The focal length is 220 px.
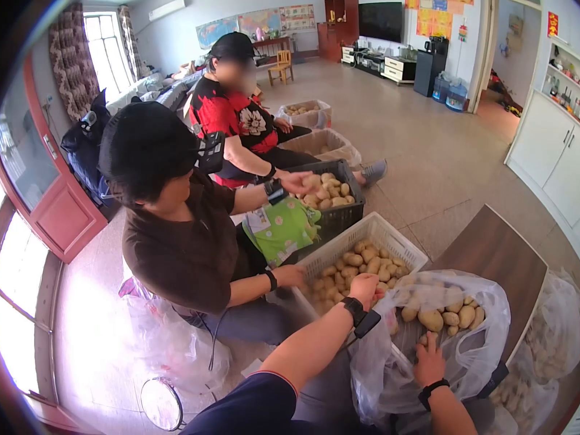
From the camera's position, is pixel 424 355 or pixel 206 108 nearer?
pixel 424 355

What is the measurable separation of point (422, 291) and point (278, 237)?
54.2cm

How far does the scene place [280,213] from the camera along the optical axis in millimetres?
812

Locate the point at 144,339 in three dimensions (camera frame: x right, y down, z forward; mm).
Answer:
(-614, 473, 662)

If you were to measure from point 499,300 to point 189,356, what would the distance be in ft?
3.758

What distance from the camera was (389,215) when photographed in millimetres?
1233

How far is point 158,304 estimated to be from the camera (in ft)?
2.576

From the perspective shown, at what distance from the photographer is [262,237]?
2.647ft

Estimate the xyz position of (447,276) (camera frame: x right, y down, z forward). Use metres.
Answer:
(0.551, 0.208, 0.627)

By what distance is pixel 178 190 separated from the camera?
437 millimetres

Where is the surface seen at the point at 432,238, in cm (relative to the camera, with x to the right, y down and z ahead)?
(82.6, 11.9, 110.5)

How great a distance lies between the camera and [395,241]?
864mm

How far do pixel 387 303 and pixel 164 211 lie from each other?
67.3cm

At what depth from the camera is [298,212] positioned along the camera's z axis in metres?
0.807

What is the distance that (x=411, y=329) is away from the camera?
58.2 centimetres

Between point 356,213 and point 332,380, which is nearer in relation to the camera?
point 332,380

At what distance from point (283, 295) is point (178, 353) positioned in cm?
57.1

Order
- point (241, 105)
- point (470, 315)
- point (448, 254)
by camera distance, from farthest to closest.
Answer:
point (241, 105)
point (448, 254)
point (470, 315)

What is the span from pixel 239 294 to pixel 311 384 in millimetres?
302

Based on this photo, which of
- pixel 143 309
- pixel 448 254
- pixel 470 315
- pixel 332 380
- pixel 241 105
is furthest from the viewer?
pixel 241 105

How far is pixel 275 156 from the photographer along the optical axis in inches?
48.93

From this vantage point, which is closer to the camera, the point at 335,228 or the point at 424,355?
the point at 424,355

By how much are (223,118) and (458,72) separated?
129.00 inches
